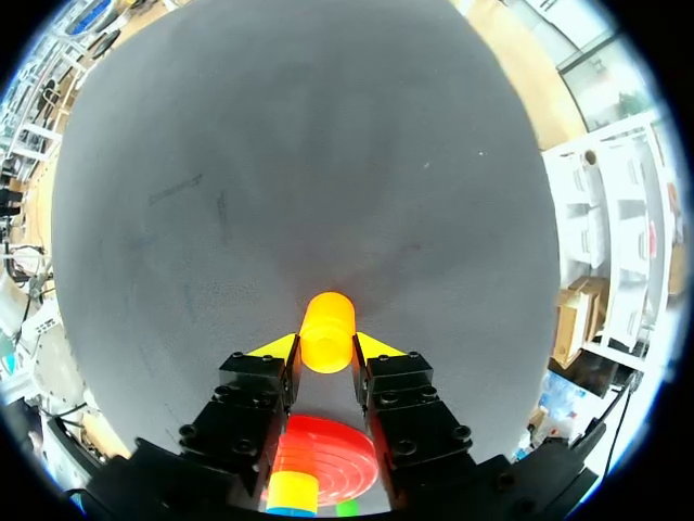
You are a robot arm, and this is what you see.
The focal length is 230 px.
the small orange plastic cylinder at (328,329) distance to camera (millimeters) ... 115
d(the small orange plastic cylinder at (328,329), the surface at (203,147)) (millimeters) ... 162
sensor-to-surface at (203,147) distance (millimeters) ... 146
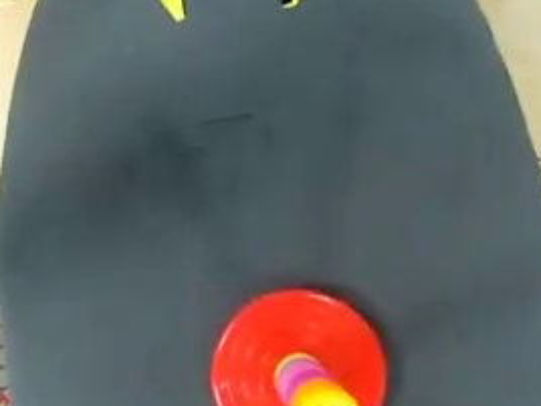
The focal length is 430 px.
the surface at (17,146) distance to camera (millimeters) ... 494
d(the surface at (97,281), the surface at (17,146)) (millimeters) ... 230
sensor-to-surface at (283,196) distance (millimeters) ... 456
